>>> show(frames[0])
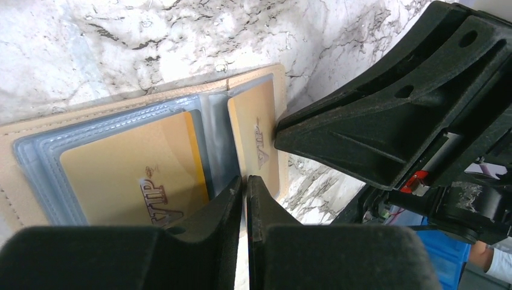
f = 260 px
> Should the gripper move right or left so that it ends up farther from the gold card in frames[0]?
right
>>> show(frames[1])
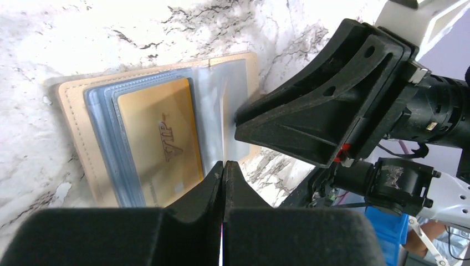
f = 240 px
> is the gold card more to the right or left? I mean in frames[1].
left
